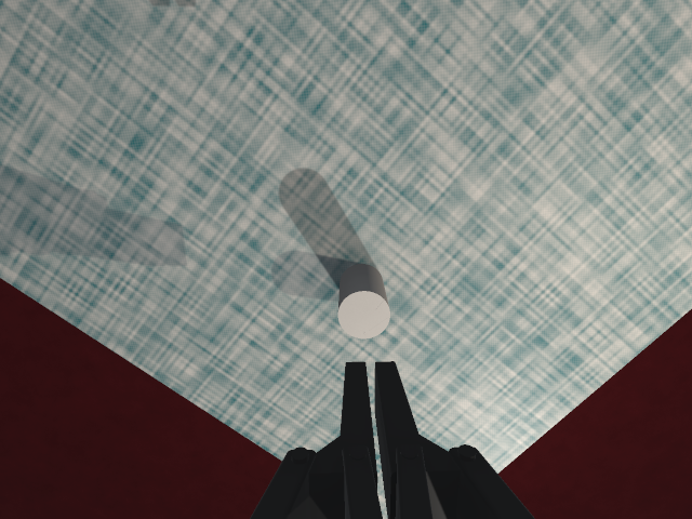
Input: Need depth of the cylinder at 362,302 from the camera. I need it in cm. Number only.
Output: 22.8
Input: Work out how far the surface at 487,56 is from the camera's viewpoint. I need it in cm. Number only.
Output: 23.4
Input: Work out how far the surface at 531,314 is from the camera's viewpoint. I need it in cm. Number only.
Output: 28.1
Input: Estimate, in the real 3D scene, the distance from the surface at 271,431 to the cylinder at 362,302. I need it in cm. Number only.
Output: 14.9
